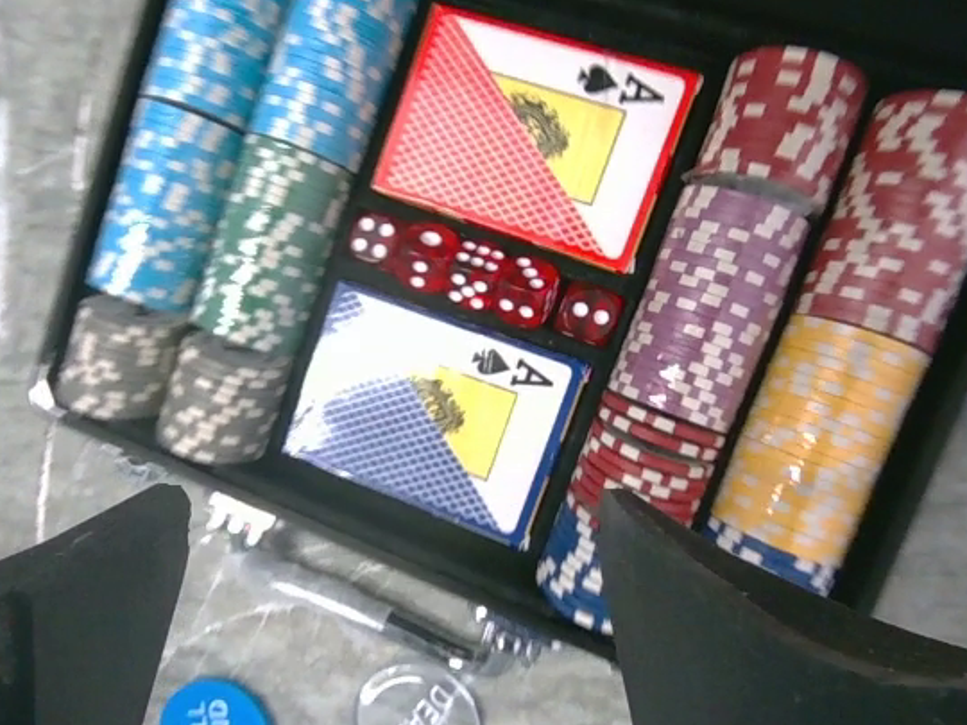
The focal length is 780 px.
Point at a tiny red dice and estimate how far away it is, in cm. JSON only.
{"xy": [590, 303], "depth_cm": 25.5}
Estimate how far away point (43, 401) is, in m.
0.29
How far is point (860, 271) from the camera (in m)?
0.22
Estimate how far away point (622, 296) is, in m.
0.26
